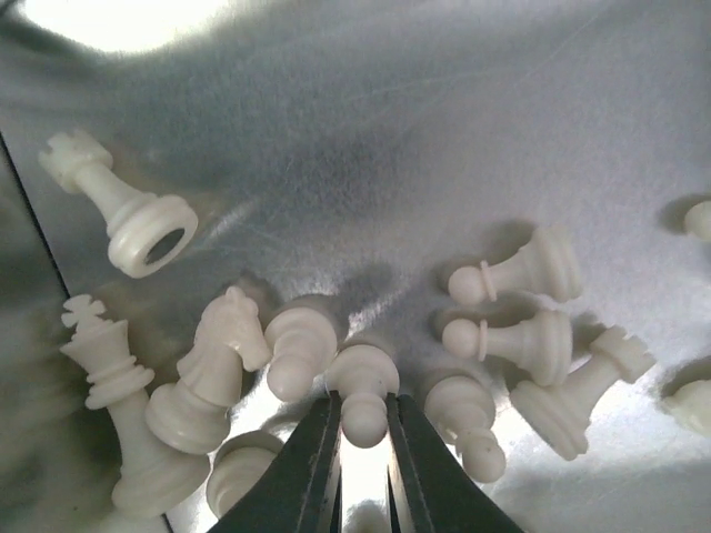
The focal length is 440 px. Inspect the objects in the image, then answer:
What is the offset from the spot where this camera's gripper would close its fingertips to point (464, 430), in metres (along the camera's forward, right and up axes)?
(-0.005, 0.021, -0.001)

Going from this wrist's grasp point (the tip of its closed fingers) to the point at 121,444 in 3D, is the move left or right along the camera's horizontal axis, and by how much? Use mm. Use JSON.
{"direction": "left", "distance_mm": 50}

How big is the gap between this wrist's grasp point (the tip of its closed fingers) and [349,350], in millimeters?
15

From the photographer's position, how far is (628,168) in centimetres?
9.1

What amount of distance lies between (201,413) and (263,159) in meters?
0.05

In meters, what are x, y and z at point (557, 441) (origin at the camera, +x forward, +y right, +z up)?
(0.088, 0.042, -0.036)

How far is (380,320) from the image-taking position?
0.317 feet

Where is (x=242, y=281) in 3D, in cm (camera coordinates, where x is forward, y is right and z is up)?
(9.5, -2.4, -0.3)

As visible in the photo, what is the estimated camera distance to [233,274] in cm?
9.4

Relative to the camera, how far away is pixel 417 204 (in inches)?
3.63

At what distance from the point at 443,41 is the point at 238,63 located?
4.1cm

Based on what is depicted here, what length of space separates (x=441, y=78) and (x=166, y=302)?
0.246ft

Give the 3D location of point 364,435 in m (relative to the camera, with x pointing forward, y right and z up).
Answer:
(0.082, 0.003, -0.032)

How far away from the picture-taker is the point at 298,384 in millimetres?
82

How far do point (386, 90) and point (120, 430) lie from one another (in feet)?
0.29

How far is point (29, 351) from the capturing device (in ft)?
0.27

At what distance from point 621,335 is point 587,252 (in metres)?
0.02

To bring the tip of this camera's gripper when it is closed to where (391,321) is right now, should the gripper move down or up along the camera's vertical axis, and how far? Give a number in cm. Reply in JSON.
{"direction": "up", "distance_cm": 2.1}

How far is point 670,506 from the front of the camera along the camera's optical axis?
0.11 m

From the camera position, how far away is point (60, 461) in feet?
0.27

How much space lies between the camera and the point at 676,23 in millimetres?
86

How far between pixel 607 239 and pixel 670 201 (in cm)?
1.5
